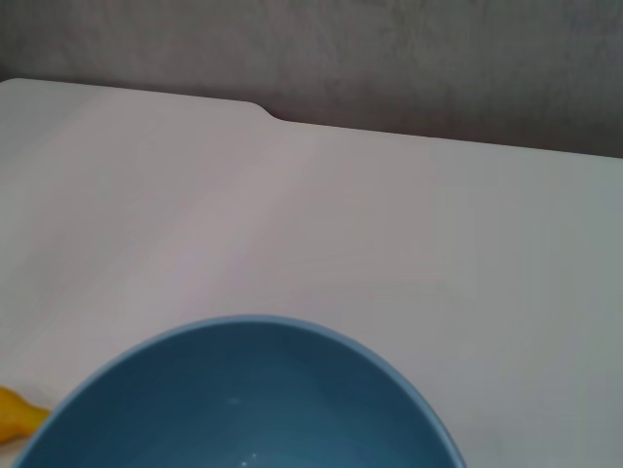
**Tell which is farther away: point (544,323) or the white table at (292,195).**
The white table at (292,195)

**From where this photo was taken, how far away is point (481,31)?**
About 46.3 cm

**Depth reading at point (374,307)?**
About 38.7 cm

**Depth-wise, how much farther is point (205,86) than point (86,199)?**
About 10.2 cm

